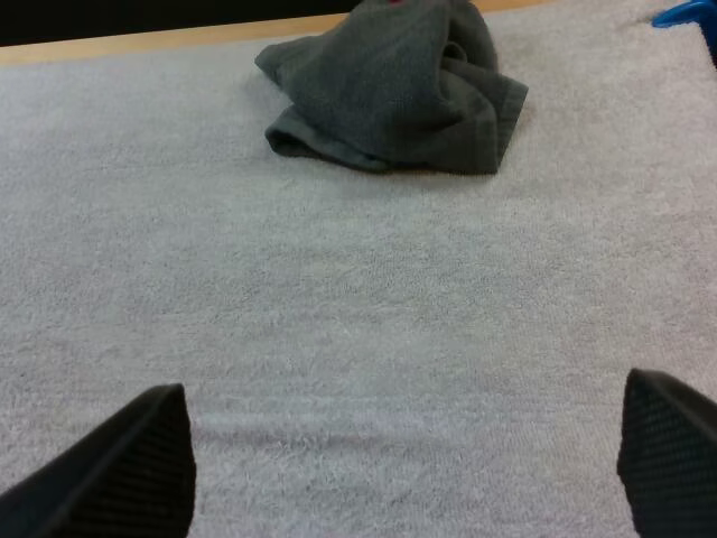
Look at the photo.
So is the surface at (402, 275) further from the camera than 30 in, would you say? No.
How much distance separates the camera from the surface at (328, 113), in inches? 21.2 in.
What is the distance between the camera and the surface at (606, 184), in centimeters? 46.7 cm.
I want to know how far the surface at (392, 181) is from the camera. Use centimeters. 50.9 cm.
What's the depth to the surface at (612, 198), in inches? 18.0 in.
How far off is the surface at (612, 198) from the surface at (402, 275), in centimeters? 14.9 cm.
